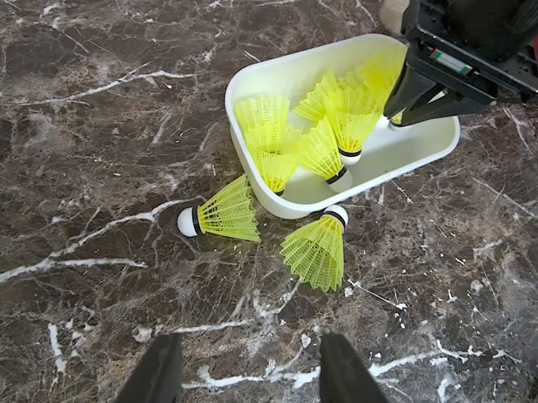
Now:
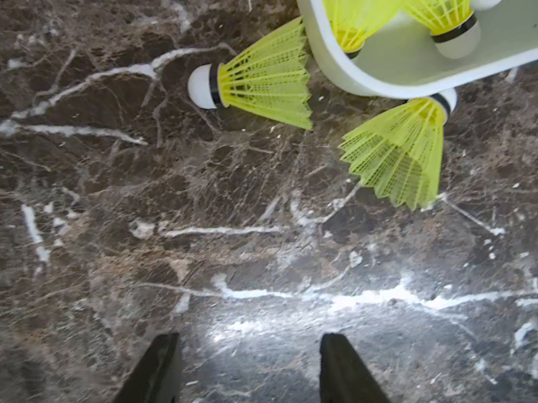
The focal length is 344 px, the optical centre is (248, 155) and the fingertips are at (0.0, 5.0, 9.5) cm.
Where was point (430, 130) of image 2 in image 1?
[333, 234]
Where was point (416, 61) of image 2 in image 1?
[319, 195]
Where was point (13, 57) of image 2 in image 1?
[56, 215]
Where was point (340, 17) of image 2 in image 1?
[266, 172]
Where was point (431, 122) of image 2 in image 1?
[333, 230]
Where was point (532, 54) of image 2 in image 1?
[378, 180]
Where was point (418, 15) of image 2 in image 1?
[313, 169]
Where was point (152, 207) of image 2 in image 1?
[150, 314]
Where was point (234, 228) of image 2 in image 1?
[213, 325]
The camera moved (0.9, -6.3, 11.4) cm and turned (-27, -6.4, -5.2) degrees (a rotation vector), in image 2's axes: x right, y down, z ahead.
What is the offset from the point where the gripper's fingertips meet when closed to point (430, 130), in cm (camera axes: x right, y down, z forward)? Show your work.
Match in image 1: (333, 234)
Lens distortion: small
With the camera's turn undone = (333, 234) rotated by (27, 6.4, 5.2) degrees = (375, 78)
Disparity in x = 375 - 430 = -55 px
Pixels from centre = 375 - 248 = 127 px
Depth = (focal length * move right - pixels from centre * move ahead) / disparity = (344 * 0.9 - 127 * 11.4) / (-55) = (309.6 - 1447.8) / (-55) = -1138.2 / (-55) = 20.7 cm
Right of the camera = (x - centre x) * depth / focal length = (430 - 248) * 20.7 / 344 = 11.0 cm
Down from the camera = (y - centre y) * depth / focal length = (130 - 155) * 20.7 / 344 = -1.5 cm
Offset = (right, down, depth) - fingertips = (11.0, -1.5, 20.7) - (0.0, 5.0, 9.5) = (11.0, -6.5, 11.2) cm
If I closed now, would that point be between the fingertips? no
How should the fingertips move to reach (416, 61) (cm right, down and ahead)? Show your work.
Match in image 1: (319, 195)
Lens distortion: small
With the camera's turn undone = (319, 195) rotated by (27, 6.4, 5.2) degrees = (370, 35)
Disparity in x = 370 - 416 = -46 px
Pixels from centre = 370 - 248 = 122 px
Depth = (focal length * move right - pixels from centre * move ahead) / disparity = (344 * 0.9 - 122 * 11.4) / (-46) = (309.6 - 1390.8) / (-46) = -1081.2 / (-46) = 23.5 cm
Right of the camera ~ 11.5 cm
Down from the camera ~ -6.0 cm
Offset = (right, down, depth) - fingertips = (11.5, -6.0, 23.5) - (0.0, 5.0, 9.5) = (11.5, -11.0, 14.0) cm
If I closed now, would that point be between the fingertips? no
